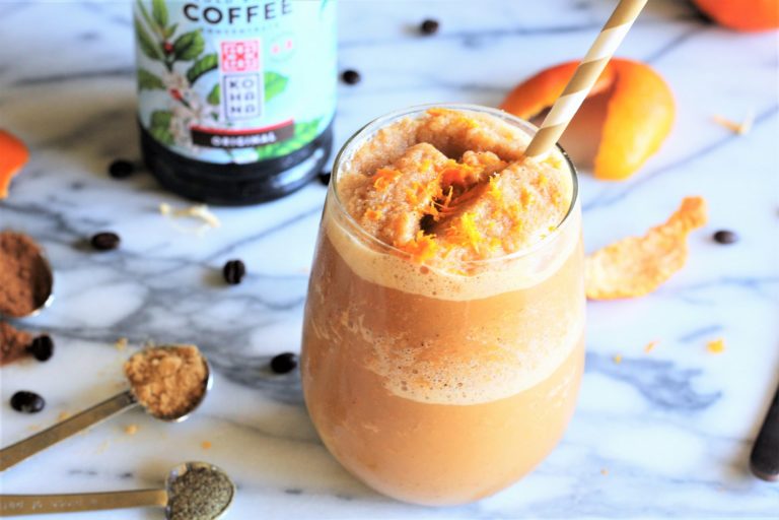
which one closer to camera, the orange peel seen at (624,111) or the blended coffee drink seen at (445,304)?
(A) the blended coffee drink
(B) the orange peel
(A)
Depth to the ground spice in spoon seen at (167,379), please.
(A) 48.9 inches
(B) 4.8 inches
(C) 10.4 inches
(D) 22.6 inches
(D)
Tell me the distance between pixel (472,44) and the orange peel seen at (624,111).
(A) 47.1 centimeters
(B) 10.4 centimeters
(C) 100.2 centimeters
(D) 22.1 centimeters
(B)
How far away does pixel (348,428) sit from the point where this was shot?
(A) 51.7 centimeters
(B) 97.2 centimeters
(A)
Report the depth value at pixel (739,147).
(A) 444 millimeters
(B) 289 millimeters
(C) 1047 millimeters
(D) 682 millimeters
(D)
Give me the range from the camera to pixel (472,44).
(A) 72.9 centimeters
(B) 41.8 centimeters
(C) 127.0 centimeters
(A)
